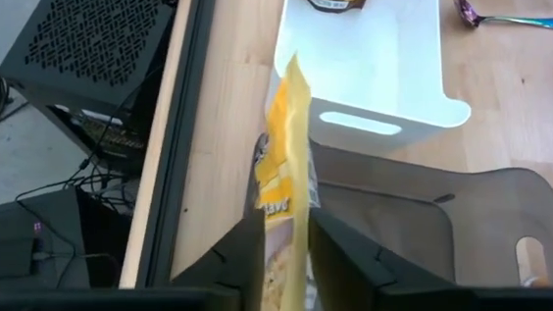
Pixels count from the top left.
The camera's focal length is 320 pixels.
- With 0.51 meters more along my pointing direction, would I still be short of the spoon at 473,19? Return a boolean.
= False
- In this wrist-cam shot, is the white bin at 368,50 right of the fingers? Return a boolean.
= True
- Work out how the tool tip must move in its own frame to touch the brown packet at 325,1. Report lengths in m.
= 0.058 right, 0.099 up, 0.250 forward
- How far forward must the end effector still travel before its fingertips draw even with the white bin at 368,50, in m?
= 0.239
- Need the left-right offset of the spoon at 473,19 wrt the fingertips. Report lengths in m.
= 0.225 right
